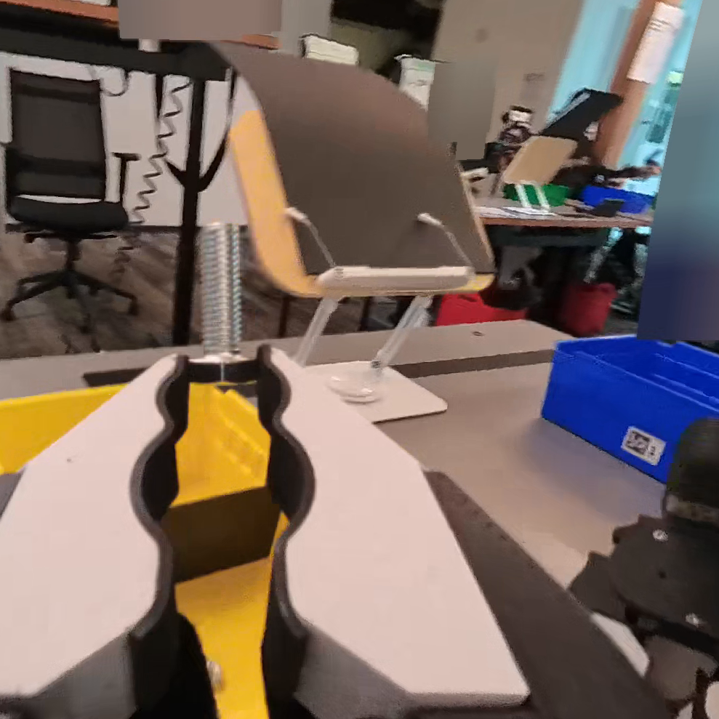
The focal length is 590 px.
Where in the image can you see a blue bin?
(707,400)

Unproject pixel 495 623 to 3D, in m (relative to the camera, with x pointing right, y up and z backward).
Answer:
(0.016, -0.032, -0.073)

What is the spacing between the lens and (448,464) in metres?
0.682

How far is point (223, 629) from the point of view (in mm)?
380

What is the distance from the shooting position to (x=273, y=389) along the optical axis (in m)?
0.118

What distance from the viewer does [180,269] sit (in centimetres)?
233.9

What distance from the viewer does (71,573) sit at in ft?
0.222

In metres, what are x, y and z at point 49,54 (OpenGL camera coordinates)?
(-0.845, 0.821, -1.527)

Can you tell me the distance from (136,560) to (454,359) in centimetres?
96.5

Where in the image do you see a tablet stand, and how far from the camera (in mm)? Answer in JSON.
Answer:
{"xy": [359, 203], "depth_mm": 740}

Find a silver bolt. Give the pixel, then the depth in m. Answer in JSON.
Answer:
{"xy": [222, 283], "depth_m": 0.137}

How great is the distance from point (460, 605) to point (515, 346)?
43.38 inches

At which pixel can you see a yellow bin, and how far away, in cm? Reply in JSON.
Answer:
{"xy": [42, 422], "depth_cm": 42.5}

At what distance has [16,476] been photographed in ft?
0.269

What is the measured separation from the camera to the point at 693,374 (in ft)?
2.936

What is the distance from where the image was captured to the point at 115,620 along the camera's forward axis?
0.063 meters
